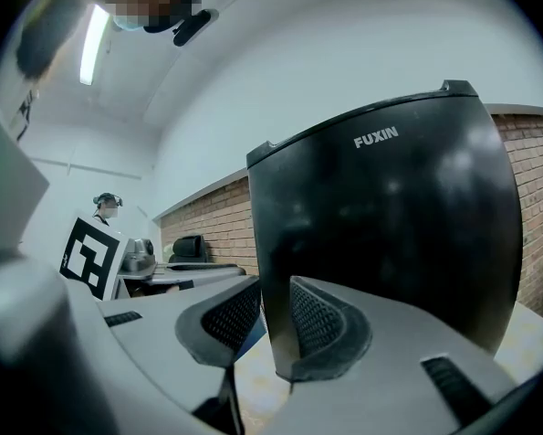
I want to know how far the spot at (x=238, y=96) is from the camera. Report lengths in centimeters.
Answer: 80.5
Answer this for the image: the spot at (x=332, y=96) closer to the camera than the spot at (x=294, y=202)?
Answer: no
Between the spot at (x=169, y=201) and the spot at (x=388, y=228), which is further from where the shot was taken?
Answer: spot at (x=169, y=201)
